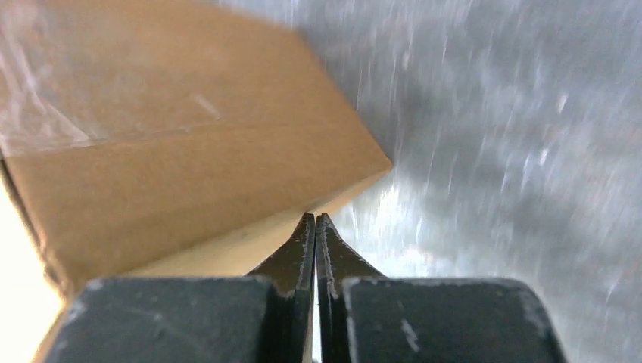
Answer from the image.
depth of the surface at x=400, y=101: 17.7 centimetres
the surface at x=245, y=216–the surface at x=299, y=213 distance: 2.9 centimetres
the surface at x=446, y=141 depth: 16.8 centimetres
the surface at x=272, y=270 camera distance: 8.4 centimetres
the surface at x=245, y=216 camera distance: 10.8 centimetres
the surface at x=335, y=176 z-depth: 14.9 centimetres
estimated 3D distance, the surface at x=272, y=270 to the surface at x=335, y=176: 7.2 centimetres
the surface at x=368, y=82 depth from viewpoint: 18.5 centimetres
